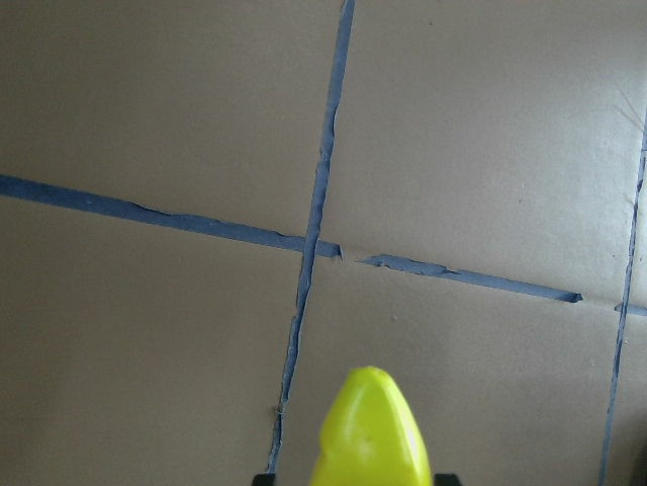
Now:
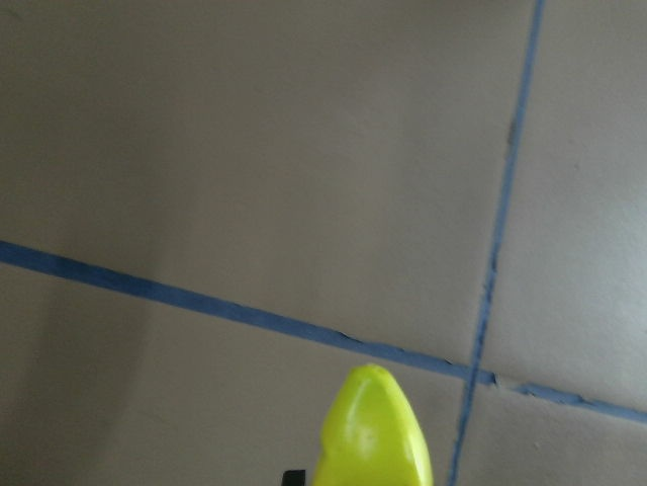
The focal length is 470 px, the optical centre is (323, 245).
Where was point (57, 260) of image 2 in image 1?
out of view
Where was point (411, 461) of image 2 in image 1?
moved
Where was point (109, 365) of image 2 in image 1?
out of view
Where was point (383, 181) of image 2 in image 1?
out of view
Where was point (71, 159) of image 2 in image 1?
out of view
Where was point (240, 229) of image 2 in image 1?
out of view
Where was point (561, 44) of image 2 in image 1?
out of view
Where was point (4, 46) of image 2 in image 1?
out of view
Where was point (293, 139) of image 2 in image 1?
out of view
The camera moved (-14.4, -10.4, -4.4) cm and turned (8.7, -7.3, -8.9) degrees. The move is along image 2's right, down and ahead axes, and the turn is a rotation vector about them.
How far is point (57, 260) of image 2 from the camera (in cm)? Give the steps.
Same point in image 1: out of view, so can't triangulate
Depth: about 23.4 cm
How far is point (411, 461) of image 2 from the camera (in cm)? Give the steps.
Same point in image 1: it moved, so can't triangulate
Depth: about 14.5 cm
